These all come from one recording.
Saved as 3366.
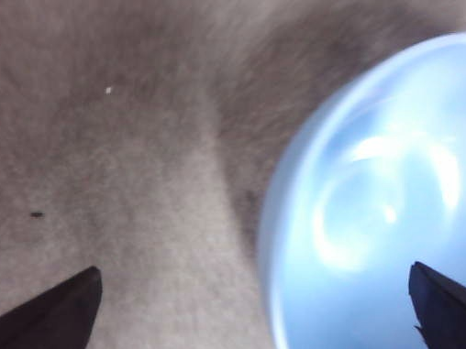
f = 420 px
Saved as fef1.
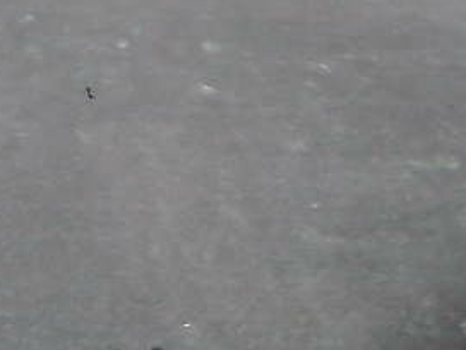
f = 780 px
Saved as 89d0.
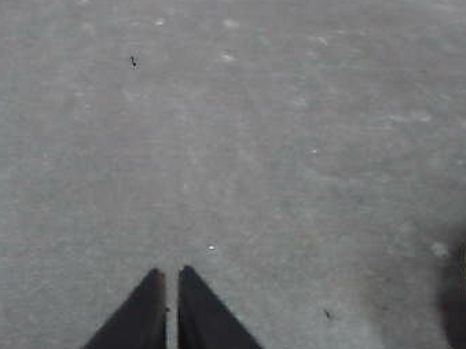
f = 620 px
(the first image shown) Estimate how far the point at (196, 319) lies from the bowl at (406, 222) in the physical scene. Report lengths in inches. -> 4
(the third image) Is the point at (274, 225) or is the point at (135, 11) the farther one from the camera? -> point at (135, 11)
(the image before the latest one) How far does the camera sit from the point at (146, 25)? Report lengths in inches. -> 23
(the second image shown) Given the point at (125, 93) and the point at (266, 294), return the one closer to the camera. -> point at (266, 294)
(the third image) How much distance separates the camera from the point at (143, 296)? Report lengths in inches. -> 4
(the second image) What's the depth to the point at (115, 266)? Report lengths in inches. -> 13
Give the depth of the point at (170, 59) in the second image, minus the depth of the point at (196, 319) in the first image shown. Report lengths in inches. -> 15
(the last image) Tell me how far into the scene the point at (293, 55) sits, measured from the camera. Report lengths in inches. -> 20
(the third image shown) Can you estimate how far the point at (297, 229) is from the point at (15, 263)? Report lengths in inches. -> 6
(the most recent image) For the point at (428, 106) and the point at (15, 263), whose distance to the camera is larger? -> point at (428, 106)
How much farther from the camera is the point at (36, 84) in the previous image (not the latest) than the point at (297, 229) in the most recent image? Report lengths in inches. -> 5
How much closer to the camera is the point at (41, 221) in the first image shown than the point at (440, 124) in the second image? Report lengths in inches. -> 14
